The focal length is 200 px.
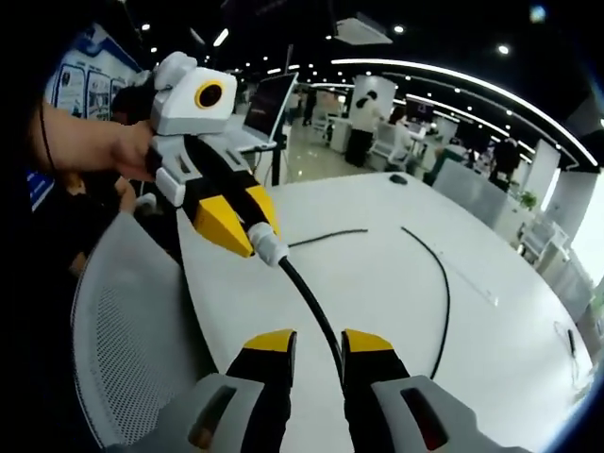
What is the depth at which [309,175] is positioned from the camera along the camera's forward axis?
9.490ft

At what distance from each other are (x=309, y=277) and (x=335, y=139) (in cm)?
417.2

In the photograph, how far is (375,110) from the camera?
2.94 meters

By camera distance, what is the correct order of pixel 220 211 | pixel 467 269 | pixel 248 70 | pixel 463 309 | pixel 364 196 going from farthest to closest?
1. pixel 248 70
2. pixel 364 196
3. pixel 467 269
4. pixel 463 309
5. pixel 220 211

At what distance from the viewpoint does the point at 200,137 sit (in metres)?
0.16

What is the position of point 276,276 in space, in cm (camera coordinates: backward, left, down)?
(-36.2, 6.3, 7.6)

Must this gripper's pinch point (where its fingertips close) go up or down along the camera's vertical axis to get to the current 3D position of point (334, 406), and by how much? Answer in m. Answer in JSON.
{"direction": "down", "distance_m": 0.165}

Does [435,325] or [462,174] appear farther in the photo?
[462,174]

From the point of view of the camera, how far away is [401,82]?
4.00 meters

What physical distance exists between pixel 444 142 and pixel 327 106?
3483 mm

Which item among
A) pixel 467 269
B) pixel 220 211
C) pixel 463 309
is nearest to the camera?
pixel 220 211

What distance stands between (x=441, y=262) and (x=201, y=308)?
561 millimetres

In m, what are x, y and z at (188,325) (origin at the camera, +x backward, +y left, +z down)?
(-0.254, 0.198, 0.145)

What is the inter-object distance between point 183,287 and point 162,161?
0.28 m

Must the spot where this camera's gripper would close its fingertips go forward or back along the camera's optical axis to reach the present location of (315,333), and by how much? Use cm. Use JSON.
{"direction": "forward", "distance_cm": 15.6}

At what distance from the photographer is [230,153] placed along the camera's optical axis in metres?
0.17

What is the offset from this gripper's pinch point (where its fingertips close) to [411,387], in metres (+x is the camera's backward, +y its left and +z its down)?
(0.078, -0.031, -0.009)

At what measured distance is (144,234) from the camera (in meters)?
0.26

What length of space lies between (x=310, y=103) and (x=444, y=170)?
5.15 metres

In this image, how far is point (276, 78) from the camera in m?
0.54

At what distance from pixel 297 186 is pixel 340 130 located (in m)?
3.72

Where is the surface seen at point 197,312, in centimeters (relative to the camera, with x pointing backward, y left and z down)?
(-26.9, 18.4, 12.6)

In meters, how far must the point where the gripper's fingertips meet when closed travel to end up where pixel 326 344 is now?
0.18

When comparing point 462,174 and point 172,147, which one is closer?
point 172,147

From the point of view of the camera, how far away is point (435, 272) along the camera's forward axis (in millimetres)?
428

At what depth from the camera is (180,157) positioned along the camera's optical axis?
5.00 inches
